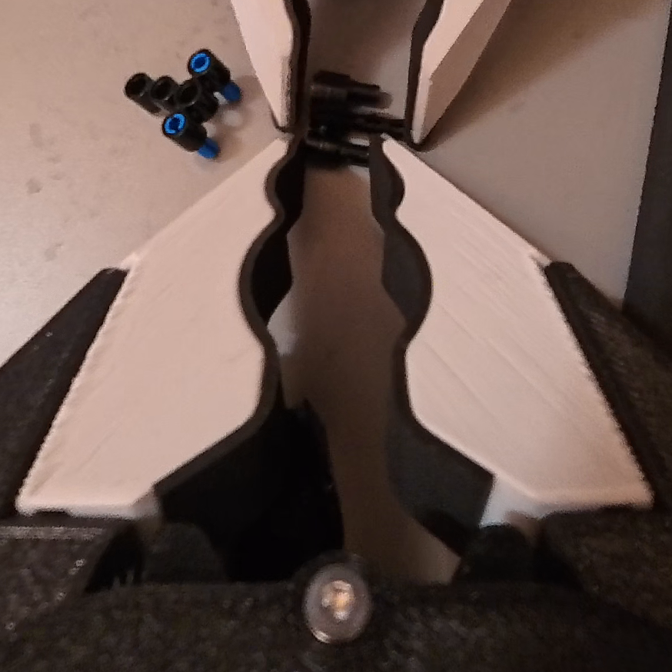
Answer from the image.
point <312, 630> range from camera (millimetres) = 57
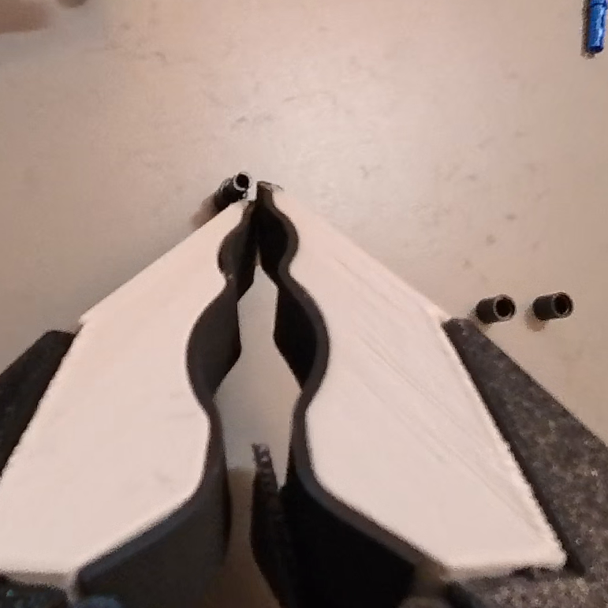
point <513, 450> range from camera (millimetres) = 79
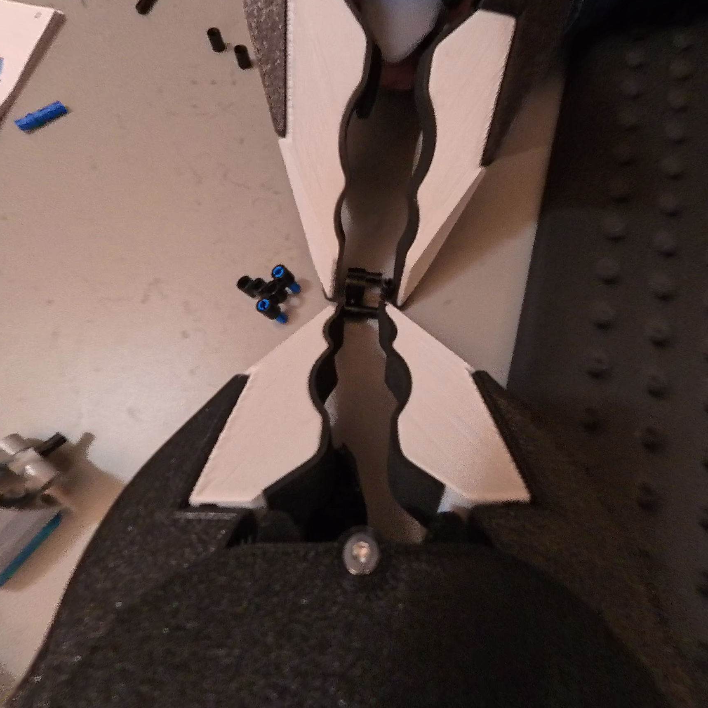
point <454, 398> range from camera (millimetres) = 86
